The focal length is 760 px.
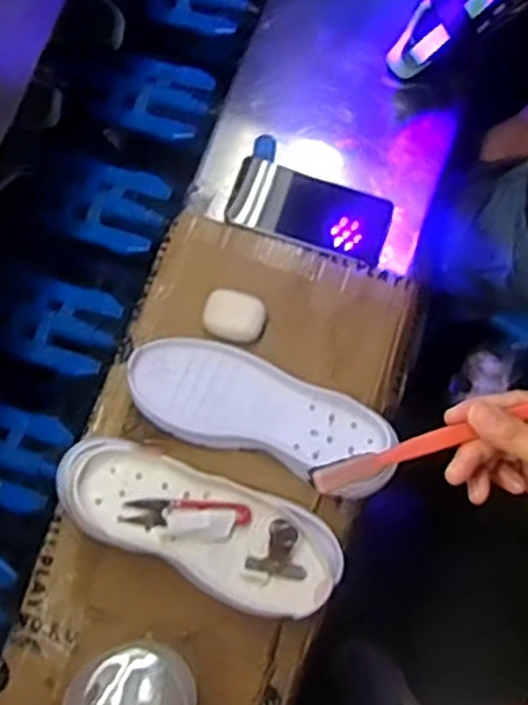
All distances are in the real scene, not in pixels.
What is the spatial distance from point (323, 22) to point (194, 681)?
69.1cm

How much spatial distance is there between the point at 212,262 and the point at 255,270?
4.3 cm

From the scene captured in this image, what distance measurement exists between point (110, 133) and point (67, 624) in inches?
20.08

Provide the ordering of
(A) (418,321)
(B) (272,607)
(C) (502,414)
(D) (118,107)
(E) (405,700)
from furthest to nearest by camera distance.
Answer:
1. (E) (405,700)
2. (D) (118,107)
3. (A) (418,321)
4. (B) (272,607)
5. (C) (502,414)

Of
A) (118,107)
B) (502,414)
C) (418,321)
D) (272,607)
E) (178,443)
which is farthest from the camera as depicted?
(118,107)

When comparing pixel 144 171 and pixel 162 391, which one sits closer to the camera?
pixel 162 391

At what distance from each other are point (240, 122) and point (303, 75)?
90 mm

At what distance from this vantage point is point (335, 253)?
758 millimetres

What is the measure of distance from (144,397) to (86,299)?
16.6 cm

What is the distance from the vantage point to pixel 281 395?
2.287ft

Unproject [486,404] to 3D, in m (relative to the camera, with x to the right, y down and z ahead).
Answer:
(0.127, 0.030, 0.434)

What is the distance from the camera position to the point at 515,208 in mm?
875

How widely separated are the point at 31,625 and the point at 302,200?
48.0cm

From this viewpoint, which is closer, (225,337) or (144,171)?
(225,337)

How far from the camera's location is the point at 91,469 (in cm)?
62.0

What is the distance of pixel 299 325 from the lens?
73.2 centimetres

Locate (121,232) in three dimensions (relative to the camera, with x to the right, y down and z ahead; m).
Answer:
(-0.153, -0.128, 0.822)

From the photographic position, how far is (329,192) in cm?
78.8

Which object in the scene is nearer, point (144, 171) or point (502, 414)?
point (502, 414)

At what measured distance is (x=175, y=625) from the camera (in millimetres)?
656

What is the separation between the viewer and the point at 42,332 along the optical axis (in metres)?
0.78

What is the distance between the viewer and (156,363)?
2.296ft

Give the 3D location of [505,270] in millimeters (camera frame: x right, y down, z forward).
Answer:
(279, -94, 884)
